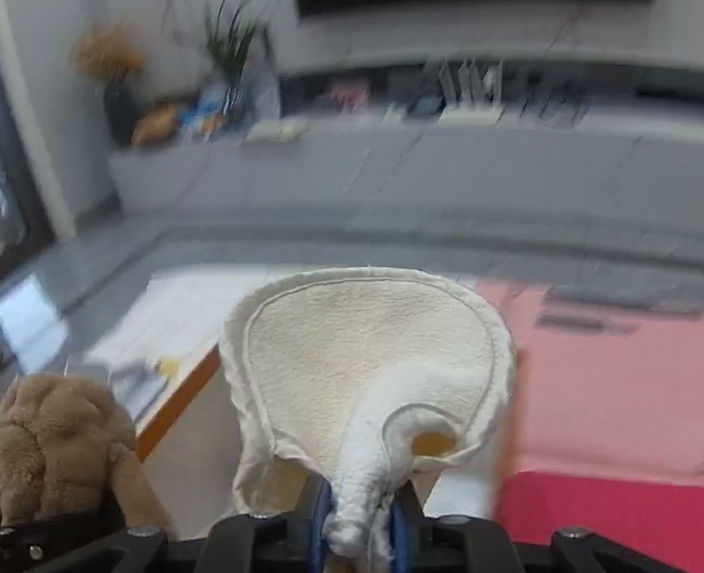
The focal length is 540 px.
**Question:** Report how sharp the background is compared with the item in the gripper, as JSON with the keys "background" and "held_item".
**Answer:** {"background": "blurry", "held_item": "fairly sharp"}

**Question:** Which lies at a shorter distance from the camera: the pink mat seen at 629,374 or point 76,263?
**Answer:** The pink mat seen at 629,374

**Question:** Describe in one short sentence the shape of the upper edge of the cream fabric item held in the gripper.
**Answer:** Its upper edge is broad and rounded, like a wide arch.

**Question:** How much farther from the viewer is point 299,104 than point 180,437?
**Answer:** About 1.81 m

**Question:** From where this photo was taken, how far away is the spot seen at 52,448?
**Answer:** About 0.18 m

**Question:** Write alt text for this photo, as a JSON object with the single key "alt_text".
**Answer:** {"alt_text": "A gripper holds up a cream fabric item with a stitched border above a table with pink and red surfaces, with a brown plush item at the left and a blurred room behind."}

